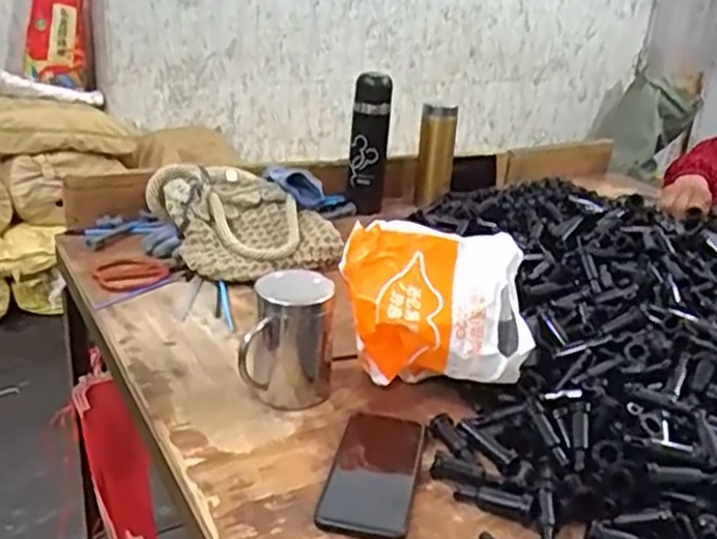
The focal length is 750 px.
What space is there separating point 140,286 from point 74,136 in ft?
4.33

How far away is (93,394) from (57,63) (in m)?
1.58

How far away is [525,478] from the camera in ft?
2.10

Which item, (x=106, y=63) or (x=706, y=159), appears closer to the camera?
(x=706, y=159)

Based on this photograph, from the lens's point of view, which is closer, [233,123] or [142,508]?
[142,508]

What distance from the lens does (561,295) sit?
903 millimetres

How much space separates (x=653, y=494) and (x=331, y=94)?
7.544ft

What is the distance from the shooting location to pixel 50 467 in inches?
67.10

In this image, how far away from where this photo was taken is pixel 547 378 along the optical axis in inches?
30.30

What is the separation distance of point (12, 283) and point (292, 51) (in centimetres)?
123.1

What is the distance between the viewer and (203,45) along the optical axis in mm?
2530

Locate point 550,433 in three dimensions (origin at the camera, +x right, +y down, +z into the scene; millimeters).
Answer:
(174, 149, 681)

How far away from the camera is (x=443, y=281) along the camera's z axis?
2.462 ft

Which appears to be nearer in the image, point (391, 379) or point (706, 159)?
point (391, 379)

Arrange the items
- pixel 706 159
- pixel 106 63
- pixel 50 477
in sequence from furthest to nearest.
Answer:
pixel 106 63
pixel 50 477
pixel 706 159

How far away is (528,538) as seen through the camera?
1.976 ft

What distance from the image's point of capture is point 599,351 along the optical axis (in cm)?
78.0

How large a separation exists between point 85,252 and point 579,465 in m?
0.73

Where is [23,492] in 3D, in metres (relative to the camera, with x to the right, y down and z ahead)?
(-0.737, 0.491, 1.650)

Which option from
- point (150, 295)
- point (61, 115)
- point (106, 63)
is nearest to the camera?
point (150, 295)

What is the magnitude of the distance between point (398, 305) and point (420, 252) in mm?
73

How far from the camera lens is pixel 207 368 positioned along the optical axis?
80.0 centimetres

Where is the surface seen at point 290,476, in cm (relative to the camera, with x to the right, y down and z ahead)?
(-5.8, 17.8, 64.7)
